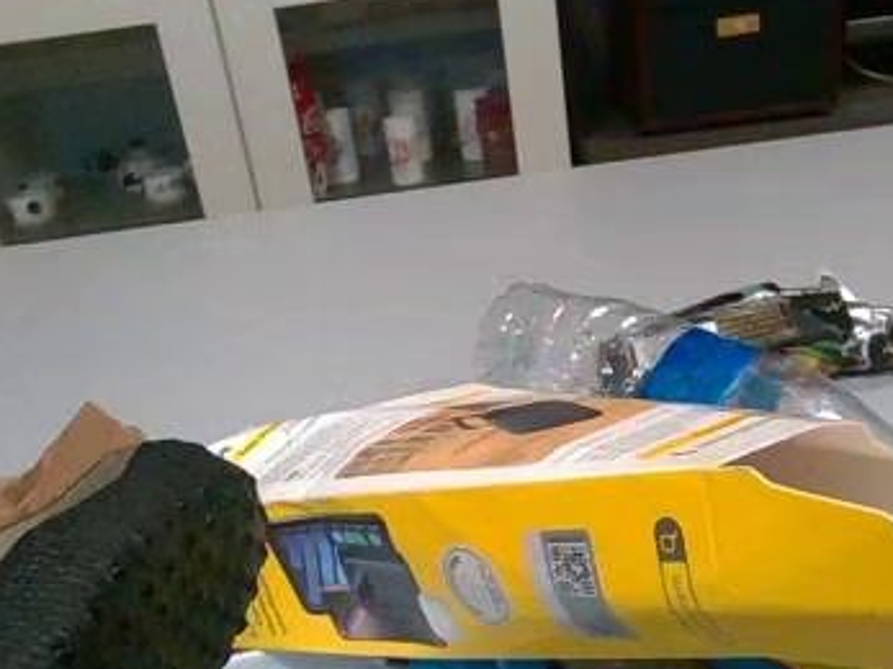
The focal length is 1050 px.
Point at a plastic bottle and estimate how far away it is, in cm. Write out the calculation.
Position in the image: (546, 340)
Endpoints: (479, 328), (840, 387)
Apparent size = √((840 - 479)² + (387 - 328)²) = 366 px
Physical size ≈ 10.7 cm
Distance = focal length · physical size / apparent size = 1050 · 10.7 / 366 = 30.7 cm
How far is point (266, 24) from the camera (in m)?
1.079
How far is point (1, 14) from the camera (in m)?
1.049
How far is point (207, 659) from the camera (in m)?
0.086
